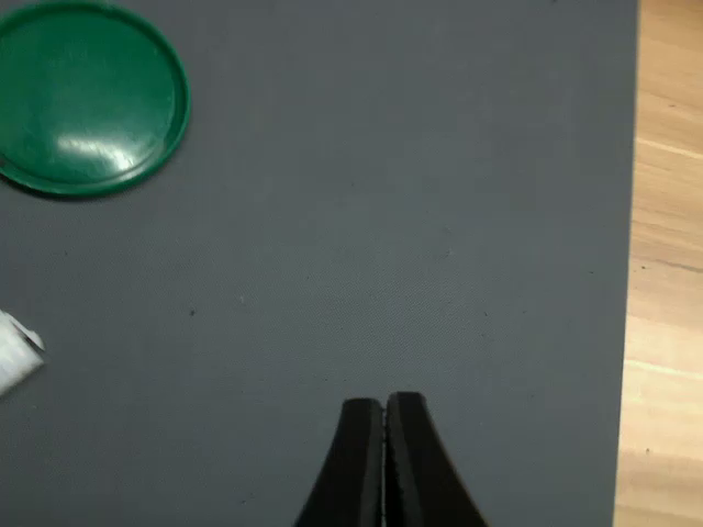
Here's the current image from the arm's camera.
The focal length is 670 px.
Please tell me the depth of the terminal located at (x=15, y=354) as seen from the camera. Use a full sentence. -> The depth of the terminal located at (x=15, y=354) is 23.8 centimeters.
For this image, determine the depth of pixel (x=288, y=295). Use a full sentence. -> The camera depth at pixel (x=288, y=295) is 26.8 centimeters.
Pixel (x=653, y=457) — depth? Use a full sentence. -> The camera is separated from pixel (x=653, y=457) by 28.7 centimeters.
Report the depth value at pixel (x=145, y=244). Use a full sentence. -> From the viewpoint of this photo, pixel (x=145, y=244) is 26.1 centimeters away.
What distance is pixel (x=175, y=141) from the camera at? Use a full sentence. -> The distance between the lens and pixel (x=175, y=141) is 26.9 centimeters.
